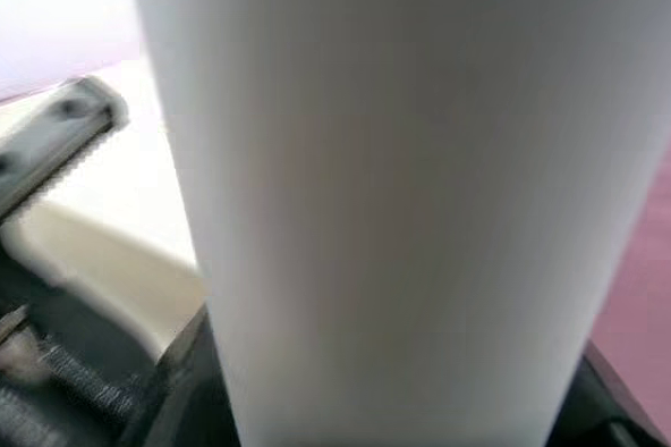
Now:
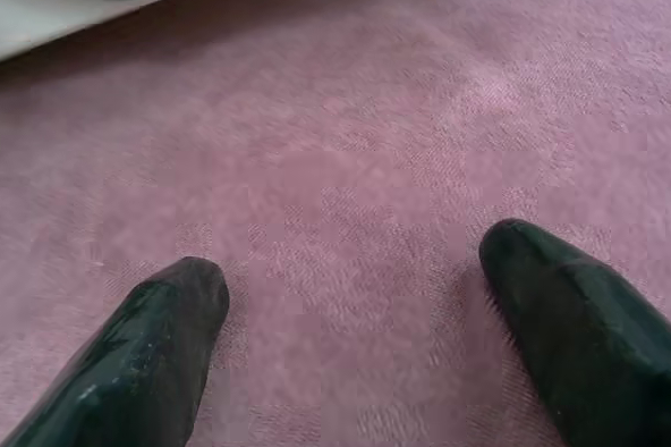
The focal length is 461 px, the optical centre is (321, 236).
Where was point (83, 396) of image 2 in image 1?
on the gripper
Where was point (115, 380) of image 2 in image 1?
on the gripper
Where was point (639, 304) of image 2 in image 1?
on the gripper
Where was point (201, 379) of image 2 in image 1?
on the gripper
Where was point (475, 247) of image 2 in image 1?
out of view
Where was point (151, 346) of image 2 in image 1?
on the gripper
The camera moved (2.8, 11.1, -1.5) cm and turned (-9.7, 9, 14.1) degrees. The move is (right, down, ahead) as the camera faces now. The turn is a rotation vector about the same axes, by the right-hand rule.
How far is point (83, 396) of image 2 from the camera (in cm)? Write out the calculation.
In image 1: it moves with the camera, so can't triangulate
Depth ≈ 5.7 cm
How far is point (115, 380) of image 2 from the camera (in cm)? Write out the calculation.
In image 1: it moves with the camera, so can't triangulate
Depth ≈ 6.0 cm
